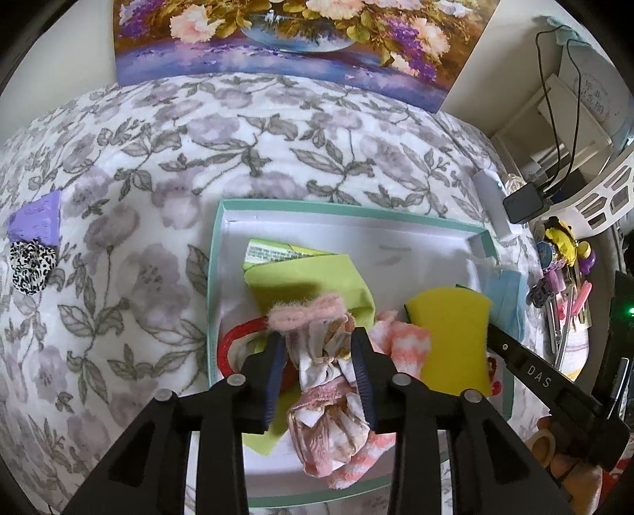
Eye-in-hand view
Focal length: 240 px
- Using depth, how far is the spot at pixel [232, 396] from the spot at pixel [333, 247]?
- ~16.3 centimeters
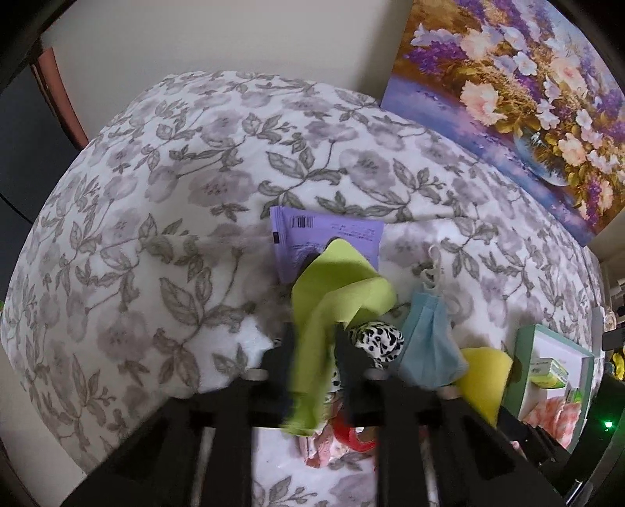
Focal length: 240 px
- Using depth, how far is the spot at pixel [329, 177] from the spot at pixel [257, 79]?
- ~28.7 centimeters
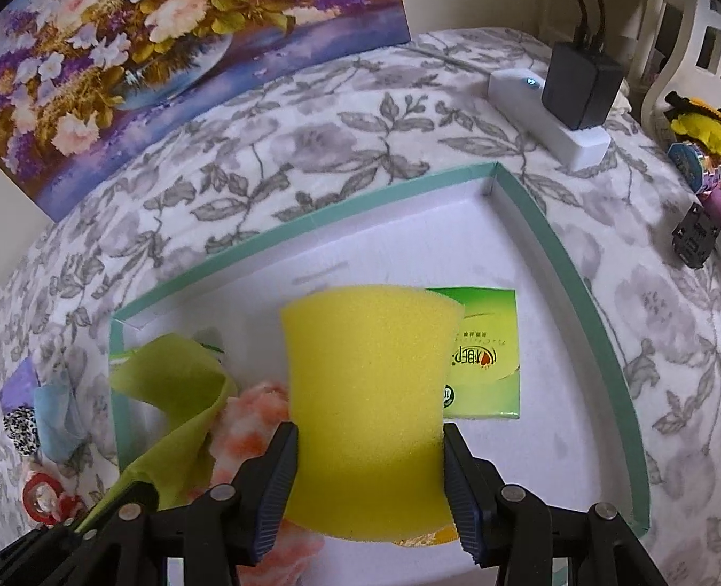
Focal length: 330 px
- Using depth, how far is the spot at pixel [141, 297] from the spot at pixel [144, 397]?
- ~7.6 centimeters
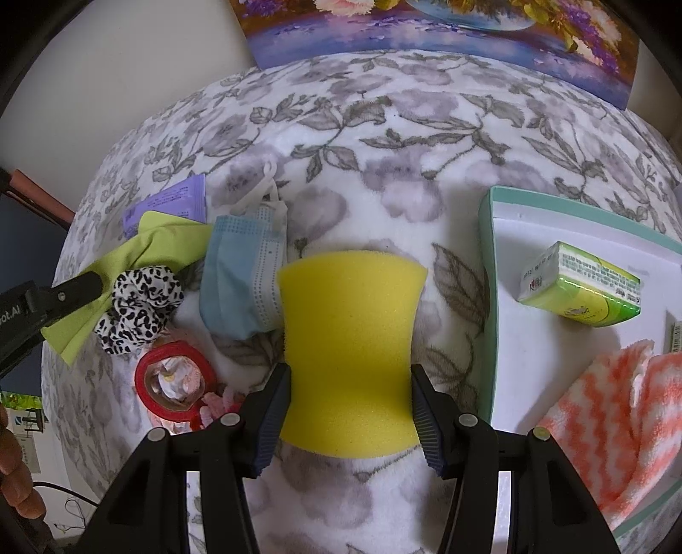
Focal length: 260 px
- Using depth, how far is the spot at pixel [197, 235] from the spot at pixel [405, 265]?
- ~14.8 centimeters
